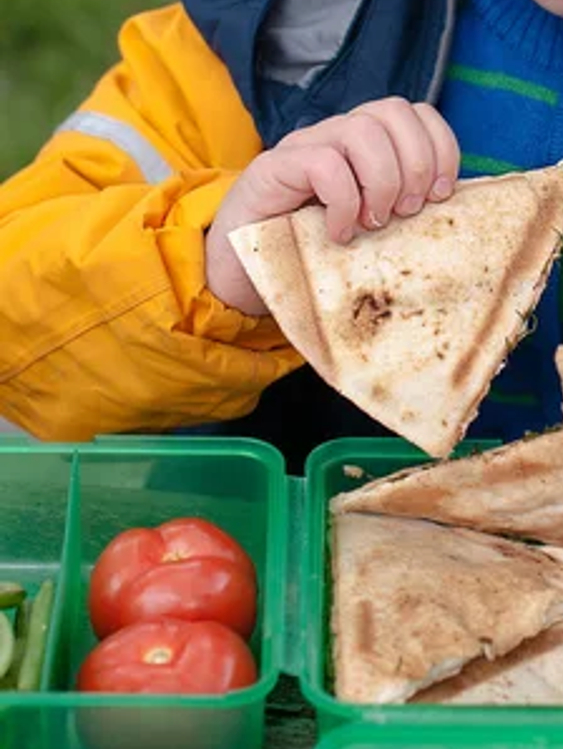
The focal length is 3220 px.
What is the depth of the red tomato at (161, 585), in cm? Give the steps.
Opposite edges: (89, 578), (256, 578)
Actual span ~ 4.1 cm
Span in the image = 256 - 89 = 167 px
Distance = focal length * actual span / span in the image = 3220 * 4.1 / 167 = 79.1 cm
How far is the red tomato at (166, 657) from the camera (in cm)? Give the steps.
Opposite edges: (78, 672), (257, 670)
Actual span ~ 4.3 cm
Span in the image = sqrt((257 - 78)**2 + (672 - 670)**2) = 179 px
Distance = focal length * actual span / span in the image = 3220 * 4.3 / 179 = 77.4 cm
